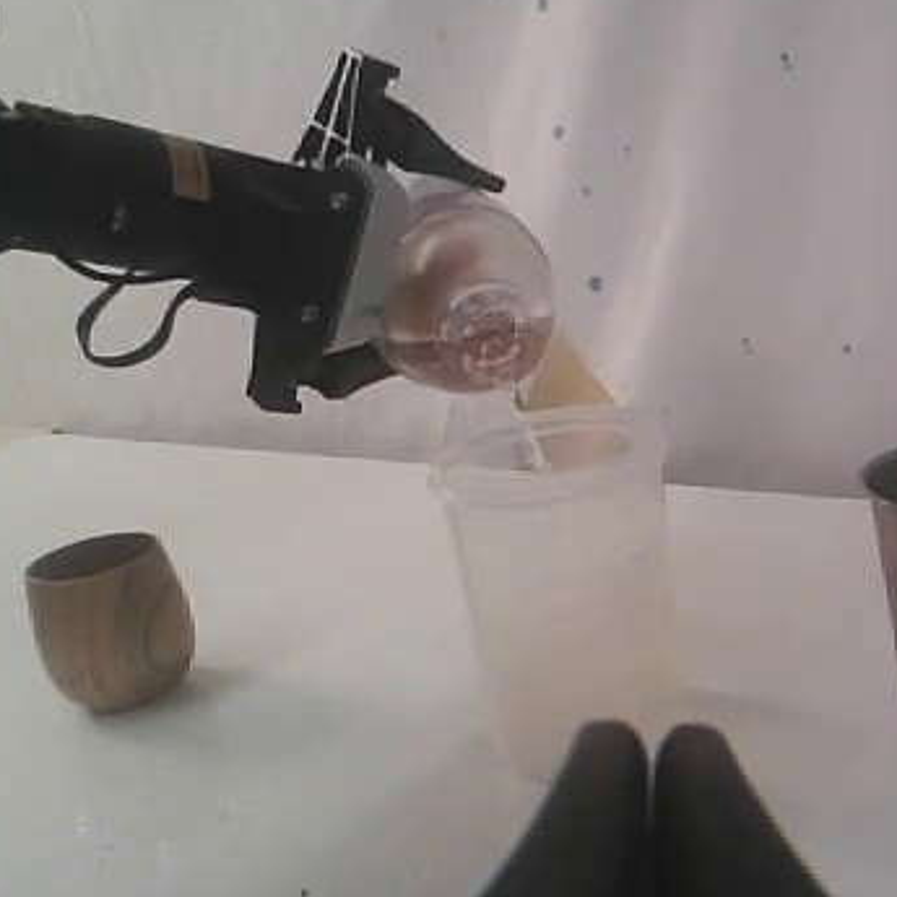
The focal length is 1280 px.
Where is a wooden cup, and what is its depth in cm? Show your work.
Position in the image: (105, 594)
Opposite edges: (85, 541), (139, 704)
Apparent span = √((139 - 85)² + (704 - 541)²) = 172 px
Actual span ≈ 9.6 cm
Distance = focal length · actual span / apparent span = 1280 · 9.6 / 172 = 71.4 cm
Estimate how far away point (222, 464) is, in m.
1.20
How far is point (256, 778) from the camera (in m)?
0.60
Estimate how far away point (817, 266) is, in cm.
82.3
